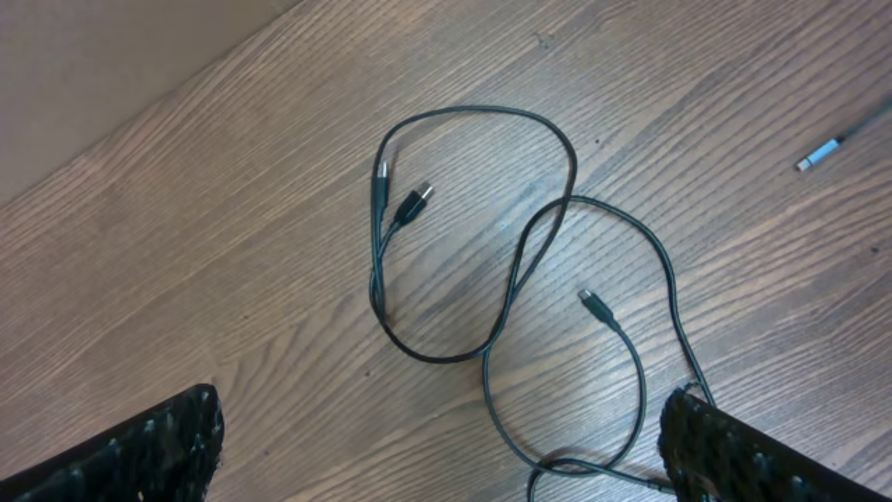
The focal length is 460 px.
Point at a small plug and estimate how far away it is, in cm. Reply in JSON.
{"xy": [413, 204], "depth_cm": 37.7}
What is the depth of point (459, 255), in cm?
37.5
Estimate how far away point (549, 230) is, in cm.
36.5
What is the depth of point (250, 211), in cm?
40.5
